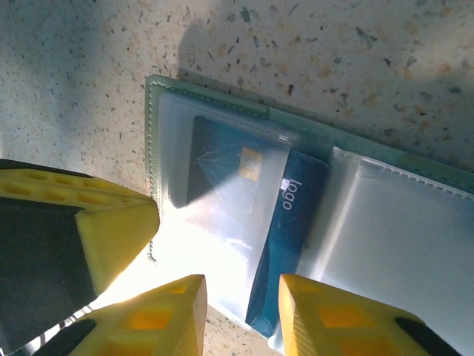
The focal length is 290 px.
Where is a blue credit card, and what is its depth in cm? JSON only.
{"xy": [305, 176], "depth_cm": 9.2}
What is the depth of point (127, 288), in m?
0.21
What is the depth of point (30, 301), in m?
0.10
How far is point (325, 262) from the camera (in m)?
0.10
